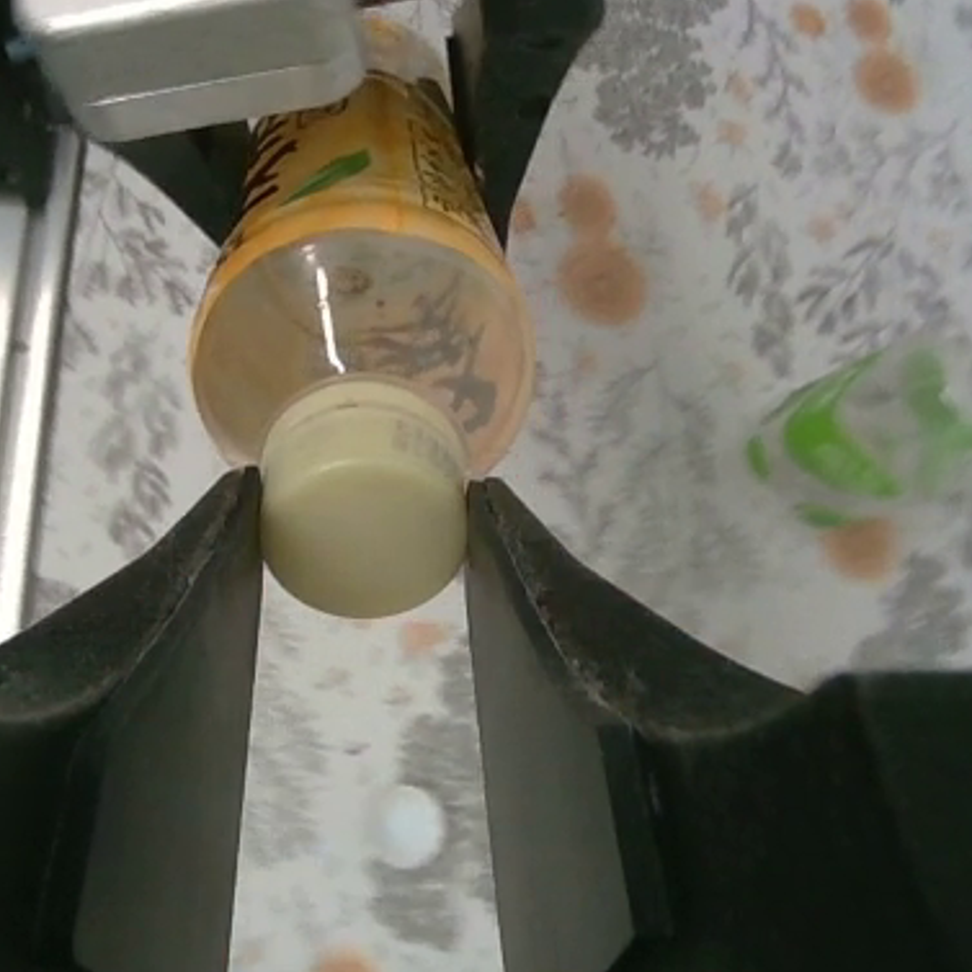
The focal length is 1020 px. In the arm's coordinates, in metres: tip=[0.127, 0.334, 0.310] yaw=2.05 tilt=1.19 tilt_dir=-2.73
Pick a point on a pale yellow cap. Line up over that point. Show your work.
Pale yellow cap: at (364, 506)
Going straight down, the gripper lands at: (364, 497)
Error right in the image: about -0.001 m
Error up in the image: about -0.003 m
Image right, in the arm's axes = (cos(yaw), sin(yaw)) = (cos(2.05), sin(2.05)) = (-0.461, 0.887)
Image up, in the arm's axes = (-sin(yaw), cos(yaw)) = (-0.887, -0.461)
Move = error right * image right + error up * image up = -0.001 * (-0.461, 0.887) + (-0.003) * (-0.887, -0.461) = (0.003, 0.000) m
New position = tip + move = (0.127, 0.334) + (0.003, 0.000) = (0.130, 0.334) m
Length of the move = sqrt(0.003^2 + 0.000^2) = 0.003 m
Lined up to begin with (within 0.02 m)? 0.003 < 0.02, so yes
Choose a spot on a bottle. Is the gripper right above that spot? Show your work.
Bottle: at (359, 282)
Going straight down, the gripper lands at: (364, 497)
Error right in the image: about 0.000 m
Error up in the image: about 0.036 m
Image right, in the arm's axes = (cos(yaw), sin(yaw)) = (cos(2.05), sin(2.05)) = (-0.461, 0.887)
Image up, in the arm's axes = (-sin(yaw), cos(yaw)) = (-0.887, -0.461)
Move = error right * image right + error up * image up = 0.000 * (-0.461, 0.887) + 0.036 * (-0.887, -0.461) = (-0.032, -0.017) m
New position = tip + move = (0.127, 0.334) + (-0.032, -0.017) = (0.095, 0.317) m
Length of the move = sqrt((-0.032)^2 + (-0.017)^2) = 0.036 m
Lined up (within 0.02 m)? 0.036 >= 0.02, so no
